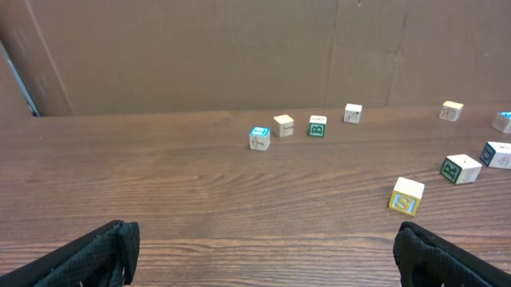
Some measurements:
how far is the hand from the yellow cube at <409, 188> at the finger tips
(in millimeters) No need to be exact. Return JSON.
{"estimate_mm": 291}
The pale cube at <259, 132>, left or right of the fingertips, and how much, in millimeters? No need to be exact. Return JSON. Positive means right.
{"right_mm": 6}
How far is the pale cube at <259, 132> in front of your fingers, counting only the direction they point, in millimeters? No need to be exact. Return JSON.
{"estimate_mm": 345}
